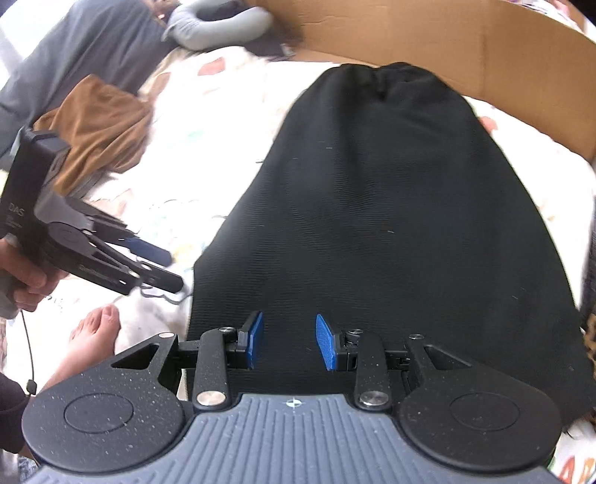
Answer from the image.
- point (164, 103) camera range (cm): 55.4
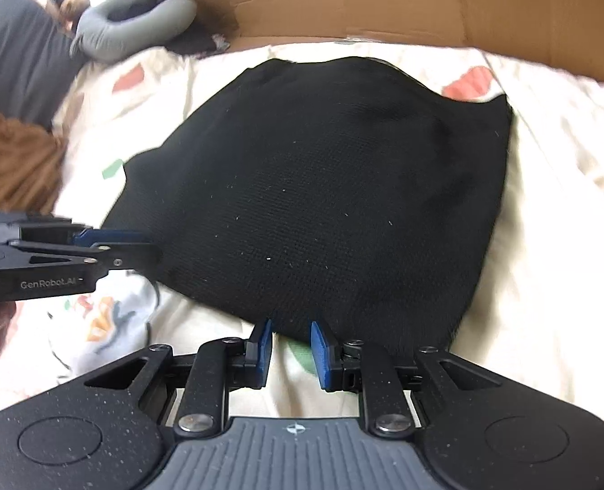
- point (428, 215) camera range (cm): 18.9
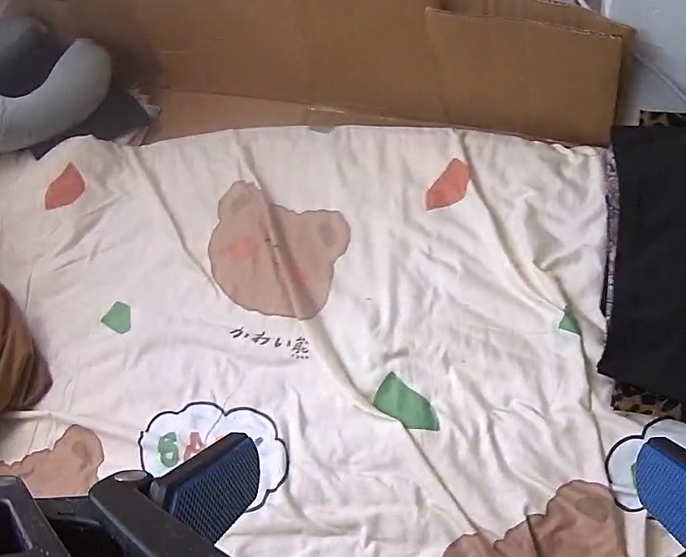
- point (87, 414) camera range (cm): 69.1
